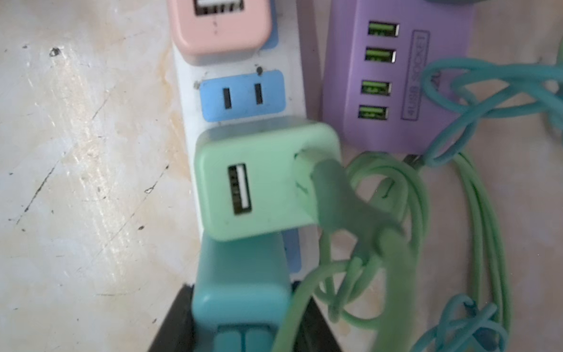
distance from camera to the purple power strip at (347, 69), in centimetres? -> 12.9
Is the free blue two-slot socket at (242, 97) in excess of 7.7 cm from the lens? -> yep
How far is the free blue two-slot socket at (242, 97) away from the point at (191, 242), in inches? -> 3.2
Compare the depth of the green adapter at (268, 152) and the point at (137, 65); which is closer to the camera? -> green adapter at (268, 152)
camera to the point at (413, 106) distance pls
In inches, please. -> 5.3
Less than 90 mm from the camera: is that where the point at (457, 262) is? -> nope
